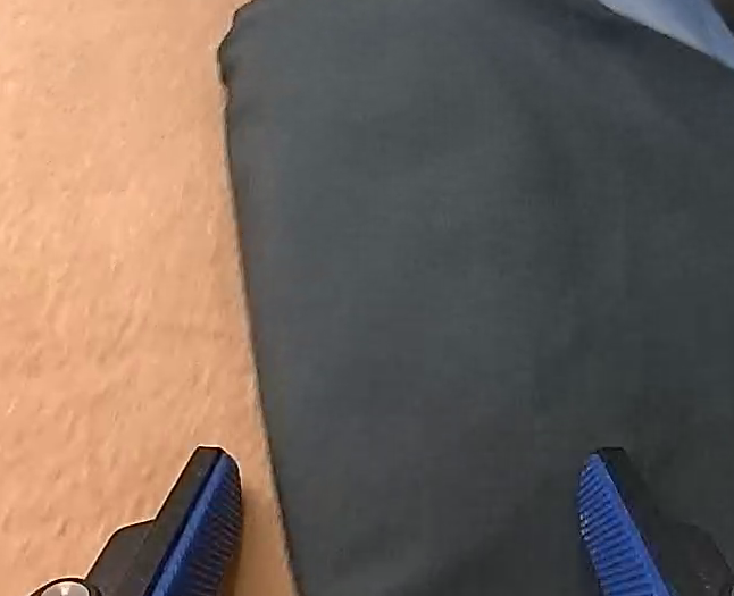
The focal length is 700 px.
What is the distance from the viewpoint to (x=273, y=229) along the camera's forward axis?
138 mm

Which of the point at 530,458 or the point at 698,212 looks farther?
the point at 698,212

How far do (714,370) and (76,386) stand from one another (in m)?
0.141

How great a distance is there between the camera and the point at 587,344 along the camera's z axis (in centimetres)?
13.7

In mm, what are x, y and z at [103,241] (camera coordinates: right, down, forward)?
(-53, -11, 132)

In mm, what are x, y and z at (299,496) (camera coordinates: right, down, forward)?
(-12, 35, 120)

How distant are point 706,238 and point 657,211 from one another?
0.018 m

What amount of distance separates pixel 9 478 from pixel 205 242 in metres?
0.065

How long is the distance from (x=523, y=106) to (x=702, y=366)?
75mm

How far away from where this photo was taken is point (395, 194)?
0.138 m

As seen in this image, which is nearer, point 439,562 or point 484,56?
point 439,562

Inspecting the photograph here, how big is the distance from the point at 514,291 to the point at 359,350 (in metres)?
0.032

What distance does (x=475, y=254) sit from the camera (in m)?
0.134

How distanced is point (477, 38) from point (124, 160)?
85 mm

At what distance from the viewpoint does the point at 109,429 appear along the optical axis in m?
0.116

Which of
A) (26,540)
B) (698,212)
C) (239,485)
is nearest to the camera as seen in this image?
(26,540)

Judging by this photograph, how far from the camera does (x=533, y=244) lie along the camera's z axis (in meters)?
0.139

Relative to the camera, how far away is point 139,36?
16.3cm

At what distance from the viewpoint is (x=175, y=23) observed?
0.172m

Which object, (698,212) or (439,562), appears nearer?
(439,562)

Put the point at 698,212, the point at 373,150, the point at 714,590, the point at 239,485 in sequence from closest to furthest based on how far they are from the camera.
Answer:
the point at 714,590 → the point at 239,485 → the point at 373,150 → the point at 698,212

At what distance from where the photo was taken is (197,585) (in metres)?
0.093

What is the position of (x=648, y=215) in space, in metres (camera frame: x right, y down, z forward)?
(0.068, -0.020, 0.159)
